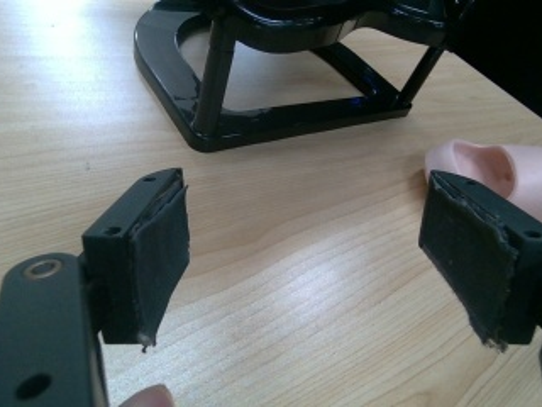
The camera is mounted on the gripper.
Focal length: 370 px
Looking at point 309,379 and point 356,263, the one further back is point 356,263.
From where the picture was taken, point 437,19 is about thirty-one centimetres away.
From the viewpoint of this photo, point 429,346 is twenty-two centimetres away.
